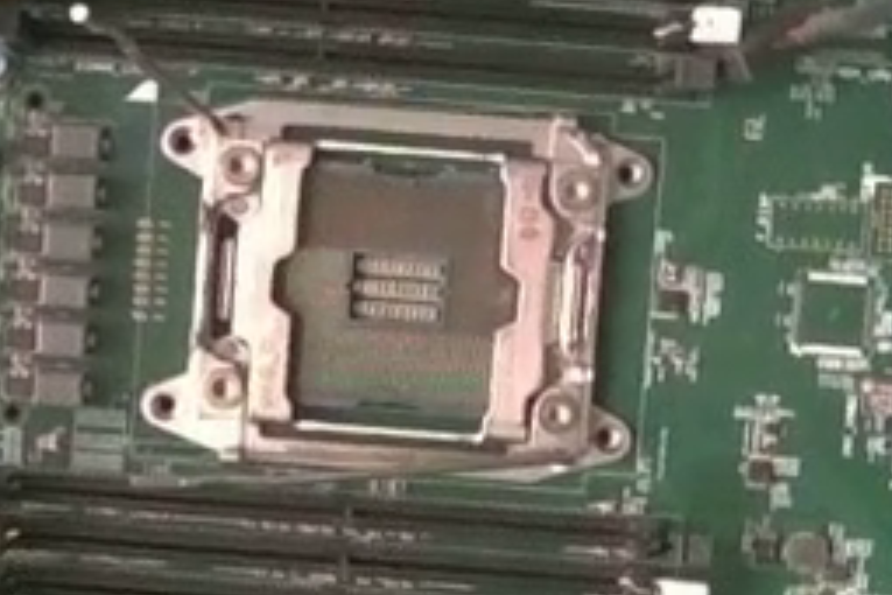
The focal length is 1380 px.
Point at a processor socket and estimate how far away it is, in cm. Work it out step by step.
Position in the image: (397, 313)
Edge pixels: (198, 275), (596, 303)
Span in pixels = √((596 − 198)² + (303 − 275)²) = 399 px
Physical span ≈ 8.4 cm
Distance = focal length × physical span / span in pixels = 1380 × 8.4 / 399 = 29.1 cm
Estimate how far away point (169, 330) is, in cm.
29.7
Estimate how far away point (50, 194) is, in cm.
29.2
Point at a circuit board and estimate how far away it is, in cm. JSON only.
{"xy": [71, 89], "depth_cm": 29.7}
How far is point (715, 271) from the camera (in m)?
0.296
